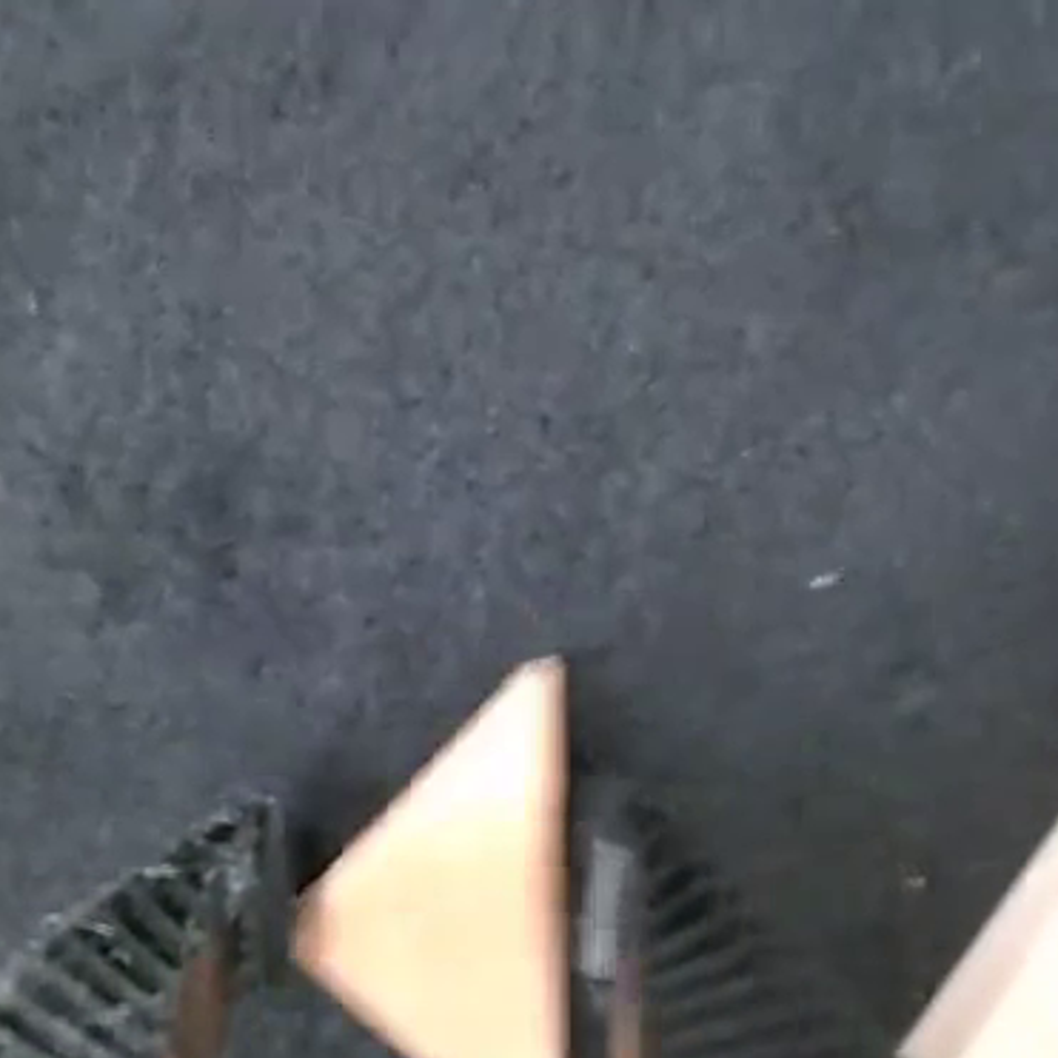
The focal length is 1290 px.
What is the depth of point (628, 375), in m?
0.112
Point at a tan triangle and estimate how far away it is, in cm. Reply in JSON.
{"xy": [434, 919], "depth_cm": 12.2}
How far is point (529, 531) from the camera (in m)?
0.115
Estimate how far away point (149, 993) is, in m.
0.099
